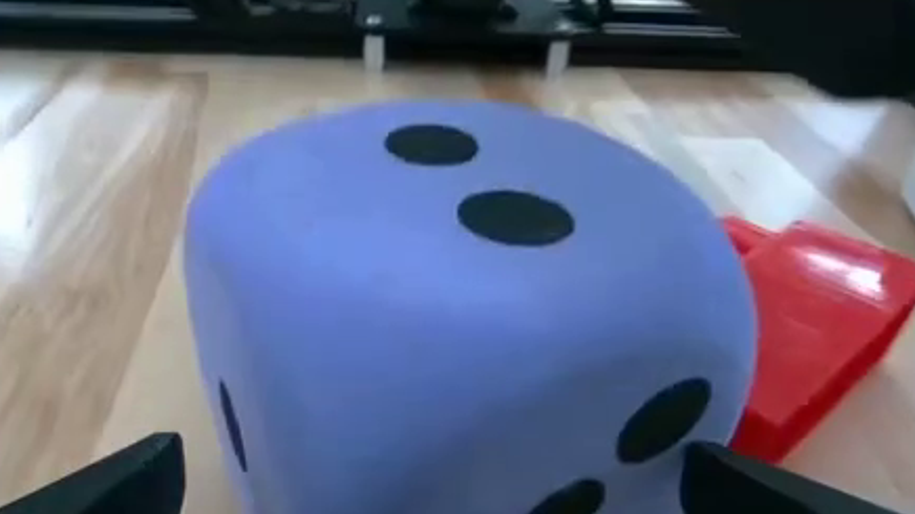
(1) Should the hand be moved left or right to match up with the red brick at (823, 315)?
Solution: right
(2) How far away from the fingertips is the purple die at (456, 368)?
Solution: around 34 millimeters
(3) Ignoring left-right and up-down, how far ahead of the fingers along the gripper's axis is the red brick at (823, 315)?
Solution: around 67 millimeters
